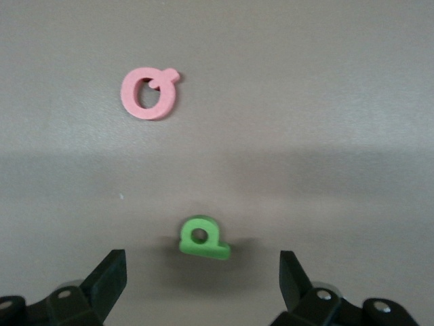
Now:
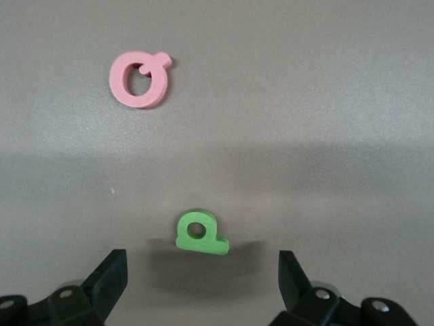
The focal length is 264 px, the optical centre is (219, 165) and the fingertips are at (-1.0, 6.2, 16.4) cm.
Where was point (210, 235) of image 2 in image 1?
[212, 241]
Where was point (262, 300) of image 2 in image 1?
[263, 295]
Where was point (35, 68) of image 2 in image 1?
[52, 80]
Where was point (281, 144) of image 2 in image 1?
[281, 155]
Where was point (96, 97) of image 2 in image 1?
[108, 108]
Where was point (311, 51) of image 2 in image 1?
[312, 69]
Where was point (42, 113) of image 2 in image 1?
[57, 122]
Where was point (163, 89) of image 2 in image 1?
[170, 102]
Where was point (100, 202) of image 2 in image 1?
[109, 207]
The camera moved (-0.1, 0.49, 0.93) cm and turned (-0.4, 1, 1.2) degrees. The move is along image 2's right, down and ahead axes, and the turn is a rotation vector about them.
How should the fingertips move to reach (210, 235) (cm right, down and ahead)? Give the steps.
Same point in image 1: (212, 241)
Lens distortion: small
With the camera's turn undone = (212, 241) rotated by (0.4, -1, -1.2) degrees = (209, 239)
Parallax in y = 239 - 235 = 4 px, too small to triangulate
Depth ≈ 15.9 cm
Right of the camera = (x - centre x) · depth / focal length = (210 - 219) · 15.9 / 264 = -0.5 cm
Down from the camera = (y - centre y) · depth / focal length = (235 - 165) · 15.9 / 264 = 4.2 cm
From the fingertips = (right, down, depth) - fingertips = (-0.5, 4.2, 15.9) - (-1.0, 6.2, 16.4) = (0.5, -2.0, -0.5) cm
Between the fingers? no
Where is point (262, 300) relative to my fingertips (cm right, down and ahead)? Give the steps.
Same point in image 1: (263, 295)
Lens distortion: small
With the camera's turn undone = (263, 295) rotated by (0.4, -1, -1.2) degrees = (261, 291)
Parallax in y = 291 - 300 = -9 px, too small to triangulate
Depth ≈ 17.0 cm
Right of the camera = (x - centre x) · depth / focal length = (262 - 219) · 17.0 / 264 = 2.8 cm
Down from the camera = (y - centre y) · depth / focal length = (300 - 165) · 17.0 / 264 = 8.7 cm
From the fingertips = (right, down, depth) - fingertips = (2.8, 8.7, 17.0) - (-1.0, 6.2, 16.4) = (3.8, 2.5, 0.6) cm
Between the fingers? no
